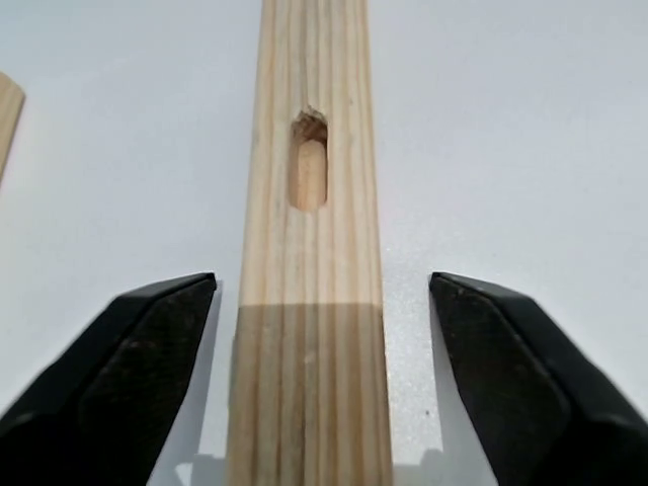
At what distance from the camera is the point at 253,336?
0.270 feet

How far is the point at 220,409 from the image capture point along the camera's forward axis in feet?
0.320

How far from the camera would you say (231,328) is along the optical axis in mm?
105

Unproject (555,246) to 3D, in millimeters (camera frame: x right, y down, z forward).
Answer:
(74, -4, 98)

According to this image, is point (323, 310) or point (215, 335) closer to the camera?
point (323, 310)

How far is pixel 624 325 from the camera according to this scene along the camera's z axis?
0.091 metres

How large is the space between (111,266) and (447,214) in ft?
0.402

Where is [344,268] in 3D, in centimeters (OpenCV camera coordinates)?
(0.6, 0.2, 8.6)

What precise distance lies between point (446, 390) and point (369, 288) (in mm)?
40

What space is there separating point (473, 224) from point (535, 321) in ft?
0.157

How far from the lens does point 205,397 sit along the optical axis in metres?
0.098

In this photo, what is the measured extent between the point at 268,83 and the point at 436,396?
116 mm

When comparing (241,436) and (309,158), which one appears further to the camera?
(309,158)

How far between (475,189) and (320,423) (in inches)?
3.49

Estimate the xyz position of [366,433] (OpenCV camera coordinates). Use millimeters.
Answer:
(10, 42, 74)

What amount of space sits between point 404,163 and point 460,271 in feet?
0.144

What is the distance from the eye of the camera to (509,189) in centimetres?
10.5

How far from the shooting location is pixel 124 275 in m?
0.112

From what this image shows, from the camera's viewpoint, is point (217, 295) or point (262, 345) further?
point (217, 295)

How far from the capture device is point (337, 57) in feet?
0.358

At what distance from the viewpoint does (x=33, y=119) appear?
0.142 meters
